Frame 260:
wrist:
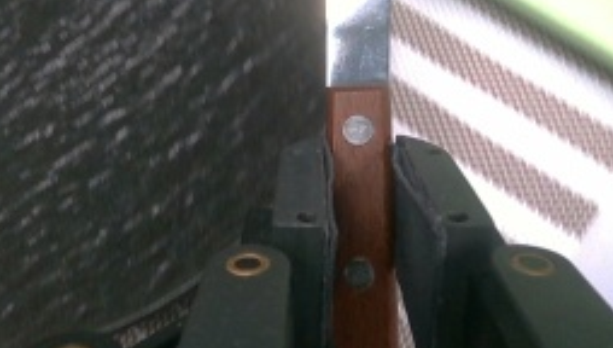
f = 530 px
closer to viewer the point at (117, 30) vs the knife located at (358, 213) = the knife located at (358, 213)
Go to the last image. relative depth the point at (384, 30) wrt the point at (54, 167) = -2.4 inches
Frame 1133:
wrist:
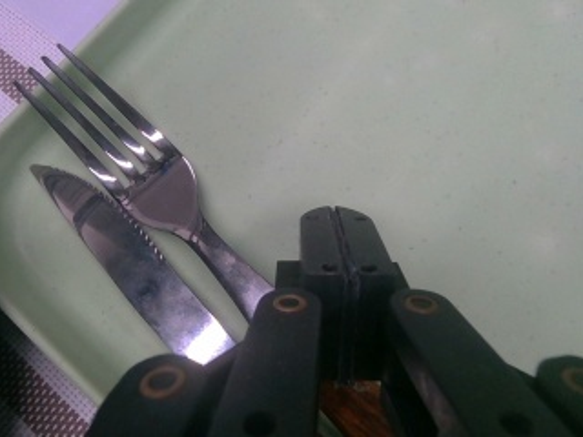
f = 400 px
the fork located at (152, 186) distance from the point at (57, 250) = 1.3 inches
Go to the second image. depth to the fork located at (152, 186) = 4.8 inches
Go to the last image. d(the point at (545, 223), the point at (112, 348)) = 5.0 inches
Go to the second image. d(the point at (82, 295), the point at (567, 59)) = 6.5 inches
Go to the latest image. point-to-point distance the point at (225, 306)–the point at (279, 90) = 2.8 inches
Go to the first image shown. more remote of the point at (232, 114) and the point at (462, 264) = the point at (232, 114)
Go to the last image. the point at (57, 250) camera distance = 4.7 inches
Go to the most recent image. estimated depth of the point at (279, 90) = 5.0 inches
